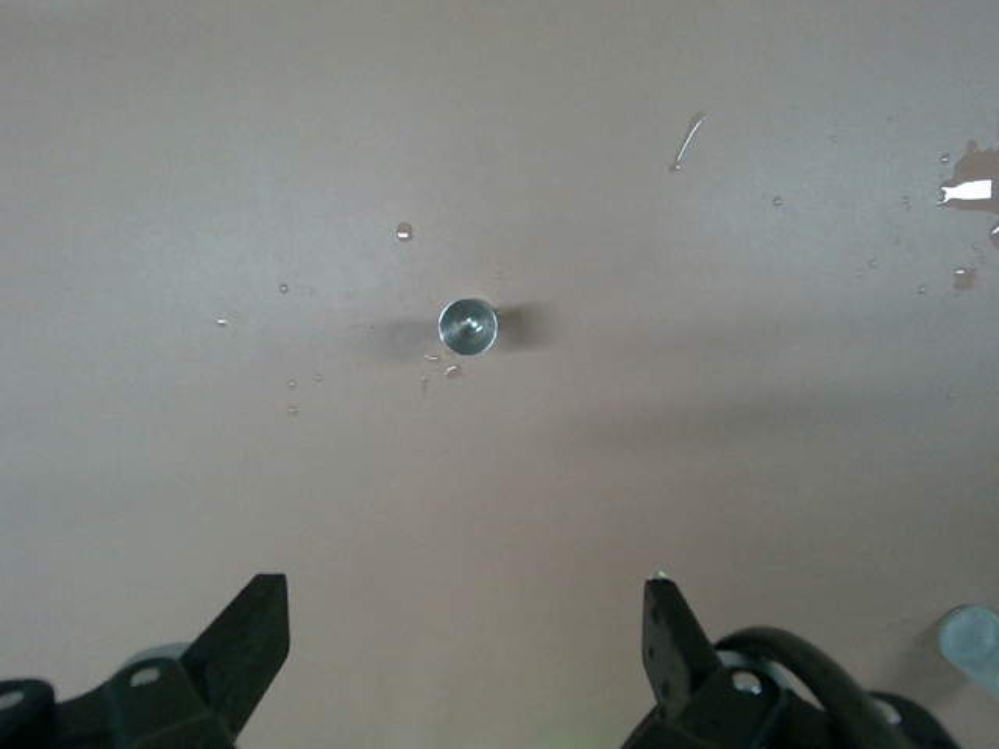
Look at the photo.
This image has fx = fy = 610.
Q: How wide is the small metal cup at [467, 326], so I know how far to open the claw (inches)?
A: roughly 2.4in
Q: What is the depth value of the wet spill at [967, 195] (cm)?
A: roughly 59.9cm
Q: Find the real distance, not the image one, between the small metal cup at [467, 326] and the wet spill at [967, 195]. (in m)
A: roughly 0.516m
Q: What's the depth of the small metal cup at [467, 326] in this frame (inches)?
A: roughly 23.8in
